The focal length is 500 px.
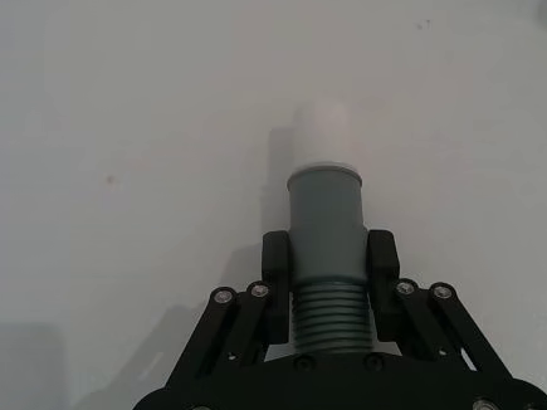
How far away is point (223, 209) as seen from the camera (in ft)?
0.54

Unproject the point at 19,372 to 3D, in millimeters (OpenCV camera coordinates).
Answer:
(-70, 47, 143)

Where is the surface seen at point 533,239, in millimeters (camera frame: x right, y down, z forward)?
(87, 12, 160)

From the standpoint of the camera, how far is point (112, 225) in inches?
6.31

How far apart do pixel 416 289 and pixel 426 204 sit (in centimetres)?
3.7

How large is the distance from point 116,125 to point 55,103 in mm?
23

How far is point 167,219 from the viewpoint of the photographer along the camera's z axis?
16.2 cm

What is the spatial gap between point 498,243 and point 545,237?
17mm

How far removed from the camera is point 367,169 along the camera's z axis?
170 mm

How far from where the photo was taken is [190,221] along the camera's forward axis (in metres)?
0.16

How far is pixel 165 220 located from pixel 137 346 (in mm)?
39

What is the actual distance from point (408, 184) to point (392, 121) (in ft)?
0.08

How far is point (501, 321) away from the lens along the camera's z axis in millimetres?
149

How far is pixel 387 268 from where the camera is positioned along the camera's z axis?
0.14 m

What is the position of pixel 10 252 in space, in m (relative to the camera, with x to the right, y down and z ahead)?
(-0.079, 0.014, 0.156)

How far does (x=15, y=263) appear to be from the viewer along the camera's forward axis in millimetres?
155

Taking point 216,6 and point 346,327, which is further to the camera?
point 216,6

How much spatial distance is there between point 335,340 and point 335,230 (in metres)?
0.03

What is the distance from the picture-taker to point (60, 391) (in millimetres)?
142
